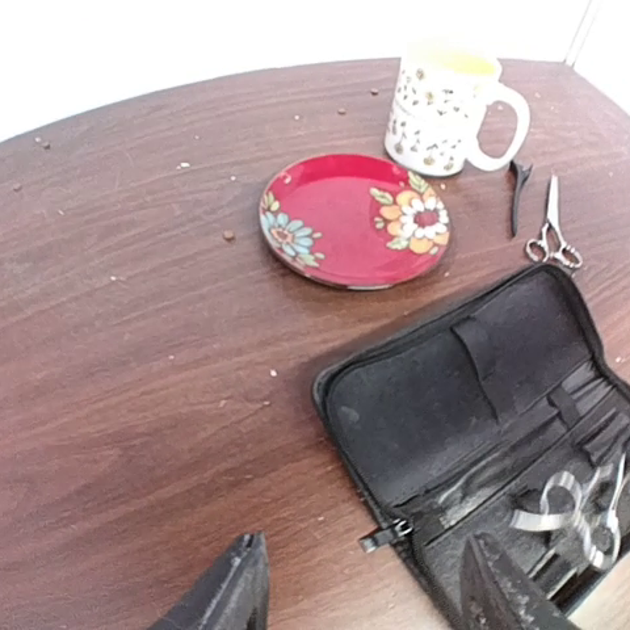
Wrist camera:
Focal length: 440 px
**Would the scissors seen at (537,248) have to move leftward in the picture to reach its centre?**
yes

**If paint floods the photo upward from the bottom, does the scissors stay clear of it longer than the mug?**
no

**In a left-right mirrored copy of this photo, which side shows the mug, left or right?**
left

